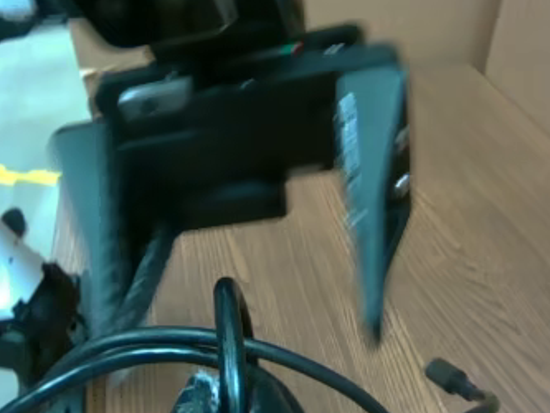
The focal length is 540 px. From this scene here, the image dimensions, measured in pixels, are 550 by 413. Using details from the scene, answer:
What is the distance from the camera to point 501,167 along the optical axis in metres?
0.850

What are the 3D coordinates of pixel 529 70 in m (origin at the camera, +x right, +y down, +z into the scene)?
(0.437, -0.235, 0.945)

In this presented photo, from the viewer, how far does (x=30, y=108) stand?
2.965m

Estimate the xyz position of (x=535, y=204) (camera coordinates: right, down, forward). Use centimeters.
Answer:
(37.1, -0.4, 78.3)

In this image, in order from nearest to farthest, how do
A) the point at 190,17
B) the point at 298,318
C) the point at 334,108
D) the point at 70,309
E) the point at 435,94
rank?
the point at 190,17, the point at 334,108, the point at 70,309, the point at 298,318, the point at 435,94

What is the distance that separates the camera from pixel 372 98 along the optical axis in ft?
0.542

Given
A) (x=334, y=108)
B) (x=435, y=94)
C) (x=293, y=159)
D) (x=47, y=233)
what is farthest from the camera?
(x=47, y=233)

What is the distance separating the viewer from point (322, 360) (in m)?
0.600

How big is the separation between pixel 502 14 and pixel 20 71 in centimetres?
314.8

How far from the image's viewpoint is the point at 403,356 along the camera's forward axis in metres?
0.602

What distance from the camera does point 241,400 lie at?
82 millimetres

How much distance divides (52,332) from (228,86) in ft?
1.264

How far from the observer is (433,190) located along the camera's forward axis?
815mm

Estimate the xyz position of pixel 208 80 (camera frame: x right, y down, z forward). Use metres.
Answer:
(-0.023, -0.044, 0.184)

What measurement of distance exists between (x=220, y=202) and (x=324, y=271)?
50.6 cm

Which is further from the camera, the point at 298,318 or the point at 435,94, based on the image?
the point at 435,94

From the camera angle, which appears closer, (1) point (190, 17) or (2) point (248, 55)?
(1) point (190, 17)

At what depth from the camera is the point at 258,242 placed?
747 millimetres

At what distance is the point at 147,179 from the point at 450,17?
0.987 m

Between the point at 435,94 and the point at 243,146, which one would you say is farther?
the point at 435,94

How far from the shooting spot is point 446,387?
56.3cm

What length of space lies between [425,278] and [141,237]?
0.549m

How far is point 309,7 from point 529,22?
37.3 centimetres
